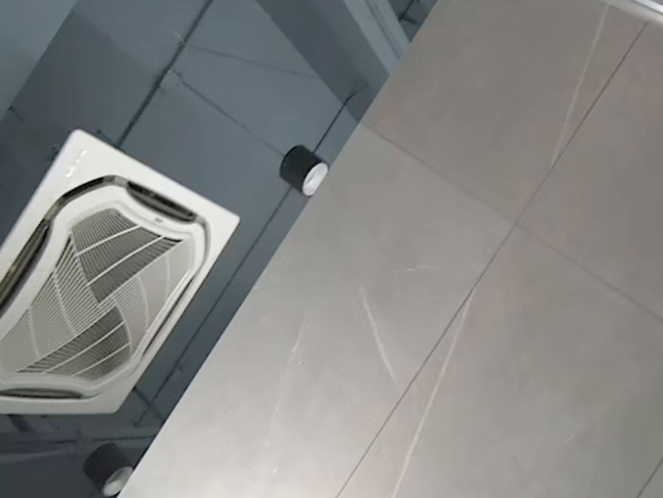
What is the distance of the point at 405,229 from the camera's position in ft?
2.641

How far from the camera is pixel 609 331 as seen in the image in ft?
2.280

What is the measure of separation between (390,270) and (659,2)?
418 mm

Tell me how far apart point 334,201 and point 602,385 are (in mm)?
378

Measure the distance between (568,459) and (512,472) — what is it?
0.198 ft

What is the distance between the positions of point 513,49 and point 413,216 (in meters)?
0.228

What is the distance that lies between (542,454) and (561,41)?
17.59 inches

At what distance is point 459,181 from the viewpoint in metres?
0.791

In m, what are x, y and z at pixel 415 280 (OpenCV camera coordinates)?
(0.101, 0.035, 0.787)

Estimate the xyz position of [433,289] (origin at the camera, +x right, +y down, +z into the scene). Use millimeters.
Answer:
(120, 44, 777)

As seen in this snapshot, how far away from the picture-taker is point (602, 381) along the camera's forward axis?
0.687 metres

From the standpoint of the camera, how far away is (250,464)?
82.4 cm

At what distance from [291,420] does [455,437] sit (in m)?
0.203

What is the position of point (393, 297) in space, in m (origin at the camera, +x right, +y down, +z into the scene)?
(0.075, 0.054, 0.794)

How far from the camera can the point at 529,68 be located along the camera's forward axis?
0.785 meters

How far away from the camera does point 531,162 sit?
0.762 m

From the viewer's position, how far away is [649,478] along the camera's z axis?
2.143ft

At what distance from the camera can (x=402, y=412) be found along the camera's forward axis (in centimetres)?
76.3
